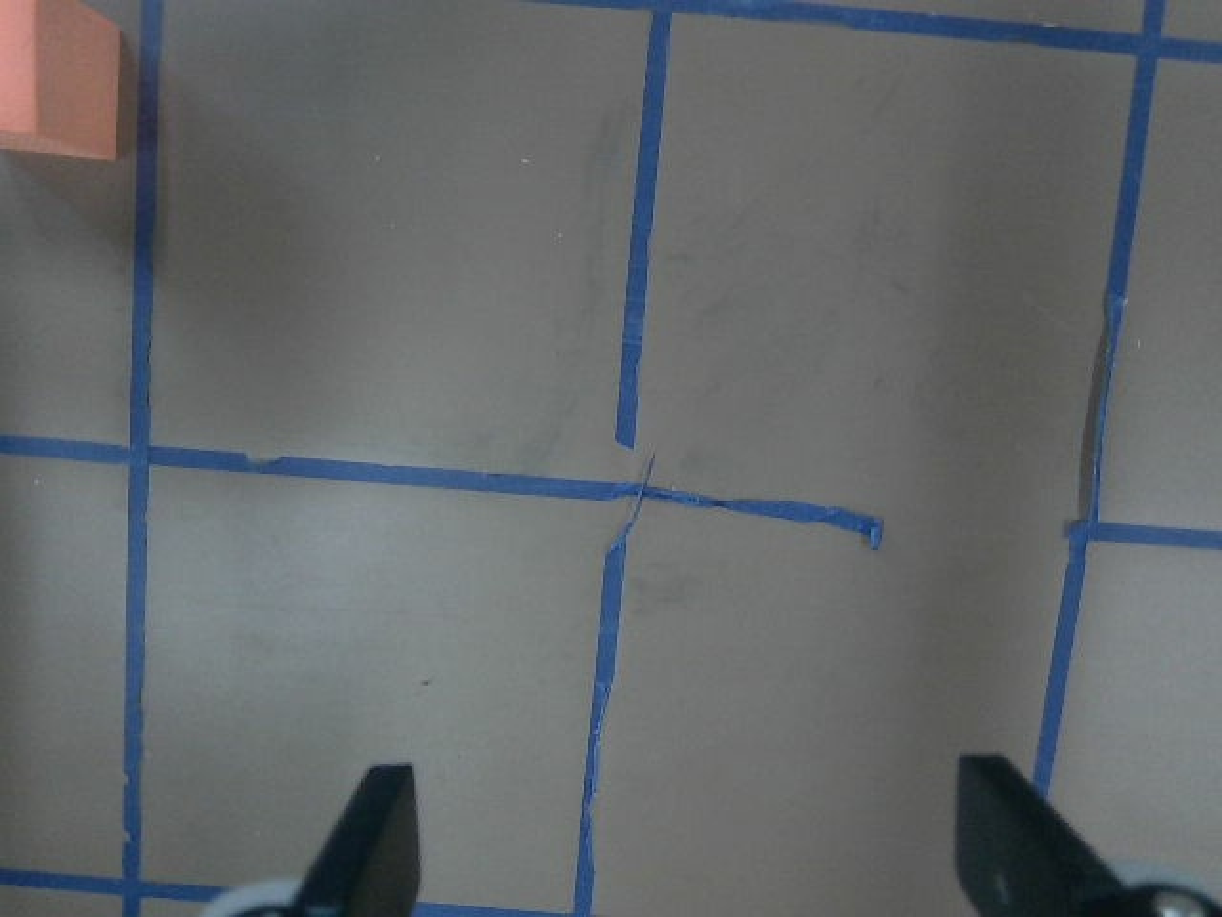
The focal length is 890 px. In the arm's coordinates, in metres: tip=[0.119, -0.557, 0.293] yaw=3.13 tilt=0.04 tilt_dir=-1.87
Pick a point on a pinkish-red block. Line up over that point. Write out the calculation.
Pinkish-red block: pixel (58, 46)
Where the gripper would land: (636, 540)
Gap right in the picture ≈ -0.244 m
Gap up in the picture ≈ 0.226 m
Picture right, in the arm's axes = (cos(yaw), sin(yaw)) = (cos(3.13), sin(3.13)) = (-1.000, 0.012)
Picture up, in the arm's axes = (-sin(yaw), cos(yaw)) = (-0.012, -1.000)
Move = gap right × picture right + gap up × picture up = -0.244 × (-1.000, 0.012) + 0.226 × (-0.012, -1.000) = (0.241, -0.229) m
Goal = tip + move = (0.119, -0.557) + (0.241, -0.229) = (0.360, -0.786) m
Length of the move = √(0.241² + (-0.229)²) = 0.332 m
Lined up before moving (within 0.02 m)? 0.332 ≥ 0.02, so no
